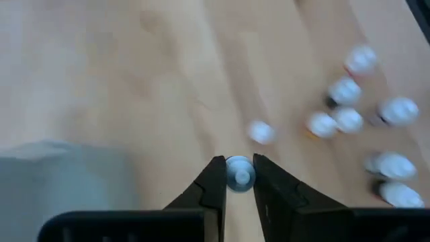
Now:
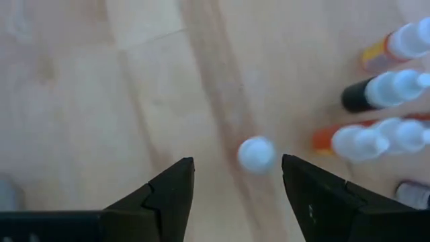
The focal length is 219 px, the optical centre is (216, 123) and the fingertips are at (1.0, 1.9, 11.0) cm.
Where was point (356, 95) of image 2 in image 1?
[327, 96]
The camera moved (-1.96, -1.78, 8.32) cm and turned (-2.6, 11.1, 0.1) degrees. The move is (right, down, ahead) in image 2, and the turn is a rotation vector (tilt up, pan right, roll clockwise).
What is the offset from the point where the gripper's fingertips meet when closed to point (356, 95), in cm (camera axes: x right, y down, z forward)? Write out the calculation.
Match in image 1: (327, 96)
Lens distortion: small
Corrected for the turn = (327, 96) rotated by (2.6, -11.1, -0.1) degrees = (278, 88)
Shift in x = 278 − 356 = -78 px
Pixels from centre = 278 − 216 = 62 px
Depth = (focal length × move right − pixels from centre × move ahead) ÷ shift = (219 × (-1.96) − 62 × 8.32) ÷ (-78) = (-429.24 − 515.84) ÷ (-78) = -945.08 ÷ (-78) = 12.1 cm
Right of the camera = (x − centre x) × depth ÷ focal length = (356 − 216) × 12.1 ÷ 219 = 7.7 cm
Down from the camera = (y − centre y) × depth ÷ focal length = (95 − 123) × 12.1 ÷ 219 = -1.5 cm
Offset = (right, down, depth) − fingertips = (7.7, -1.5, 12.1) − (1.0, 1.9, 11.0) = (6.7, -3.4, 1.1) cm
Between the fingers? no
